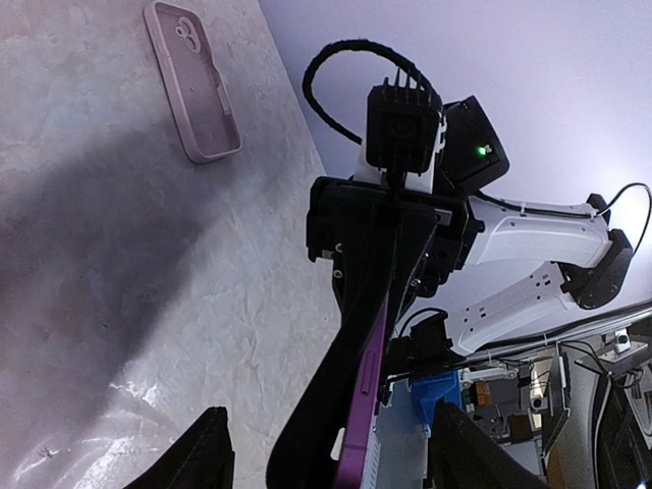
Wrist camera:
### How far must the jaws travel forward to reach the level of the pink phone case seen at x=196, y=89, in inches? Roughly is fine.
10

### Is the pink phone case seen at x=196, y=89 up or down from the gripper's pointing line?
up

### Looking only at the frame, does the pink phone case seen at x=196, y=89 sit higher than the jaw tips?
yes

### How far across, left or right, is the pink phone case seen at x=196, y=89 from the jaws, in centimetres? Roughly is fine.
left by 11

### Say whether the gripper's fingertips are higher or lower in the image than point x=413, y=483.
higher

